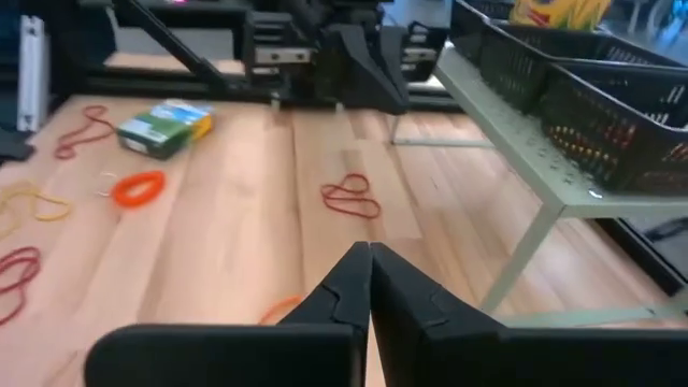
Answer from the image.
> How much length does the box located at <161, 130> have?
about 122 mm
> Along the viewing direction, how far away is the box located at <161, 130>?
about 441 mm
